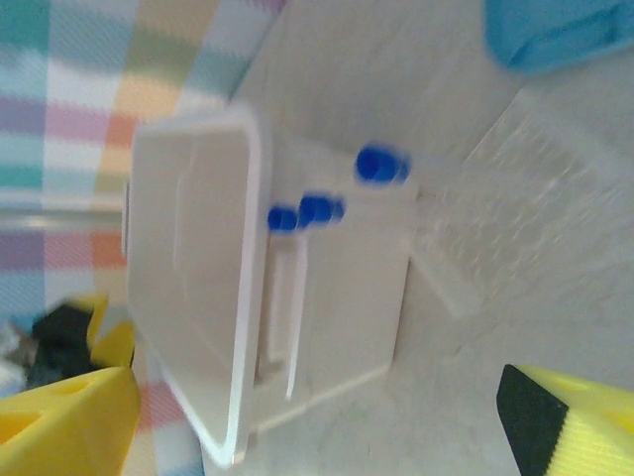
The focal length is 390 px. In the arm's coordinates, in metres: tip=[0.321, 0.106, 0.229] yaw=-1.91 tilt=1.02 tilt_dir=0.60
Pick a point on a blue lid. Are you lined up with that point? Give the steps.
Blue lid: pixel (531, 35)
Spot straight below the gripper: (618, 312)
Error right in the image ≈ -0.035 m
Error up in the image ≈ 0.180 m
Image right, in the arm's axes = (cos(yaw), sin(yaw)) = (cos(-1.91), sin(-1.91)) = (-0.333, -0.943)
Image up, in the arm's axes = (-sin(yaw), cos(yaw)) = (0.943, -0.333)
Move = error right * image right + error up * image up = -0.035 * (-0.333, -0.943) + 0.180 * (0.943, -0.333) = (0.181, -0.027) m
Target = tip + move = (0.321, 0.106) + (0.181, -0.027) = (0.502, 0.079) m
Length of the move = sqrt(0.181^2 + (-0.027)^2) = 0.183 m
Lined up (within 0.02 m)? 0.183 >= 0.02, so no
